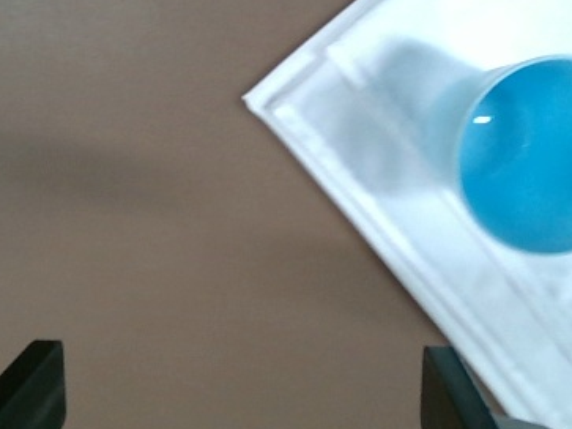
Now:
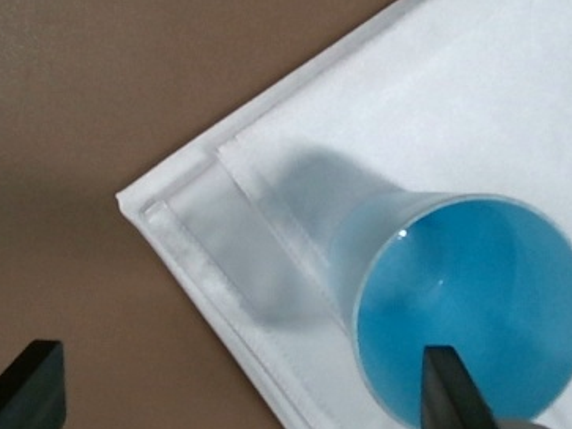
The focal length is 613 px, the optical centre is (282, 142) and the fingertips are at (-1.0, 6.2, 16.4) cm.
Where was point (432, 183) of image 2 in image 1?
[511, 61]
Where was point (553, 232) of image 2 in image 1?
out of view
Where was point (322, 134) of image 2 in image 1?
[413, 28]
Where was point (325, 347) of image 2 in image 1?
[427, 209]
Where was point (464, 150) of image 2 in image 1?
[538, 32]
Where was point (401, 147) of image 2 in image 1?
[482, 33]
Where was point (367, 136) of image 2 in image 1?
[452, 26]
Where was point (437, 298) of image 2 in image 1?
[523, 160]
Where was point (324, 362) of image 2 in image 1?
[428, 221]
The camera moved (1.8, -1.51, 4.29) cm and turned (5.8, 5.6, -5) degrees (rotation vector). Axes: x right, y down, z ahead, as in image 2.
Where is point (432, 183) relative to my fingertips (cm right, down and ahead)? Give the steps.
In image 1: (511, 61)
Lens distortion: small
With the camera's turn undone = (511, 61) rotated by (-5.8, -5.6, 5) degrees = (447, 142)
Disparity in y = 142 − 183 = -41 px
Pixels from centre = 142 − 142 = 0 px
Depth = (focal length × move down − pixels from centre × move ahead) / disparity = (613 × (-1.51) − 0 × 4.29) / (-41) = (-925.63 − 0) / (-41) = -925.63 / (-41) = 22.6 cm
Right of the camera = (x − centre x) × depth / focal length = (432 − 282) × 22.6 / 613 = 5.5 cm
Down from the camera = (y − centre y) × depth / focal length = (183 − 142) × 22.6 / 613 = 1.5 cm
Offset = (right, down, depth) − fingertips = (5.5, 1.5, 22.6) − (-1.0, 6.2, 16.4) = (6.5, -4.7, 6.2) cm
Between the fingers? no
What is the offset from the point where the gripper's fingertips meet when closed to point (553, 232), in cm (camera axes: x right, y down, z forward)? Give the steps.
In image 1: out of view, so can't triangulate
Estimated depth ≈ 20.1 cm
Right of the camera = (x − centre x) × depth / focal length = (553 − 282) × 20.1 / 613 = 8.9 cm
Down from the camera = (y − centre y) × depth / focal length = (232 − 142) × 20.1 / 613 = 3.0 cm
Offset = (right, down, depth) − fingertips = (8.9, 3.0, 20.1) − (-1.0, 6.2, 16.4) = (9.9, -3.2, 3.7) cm
Between the fingers? no
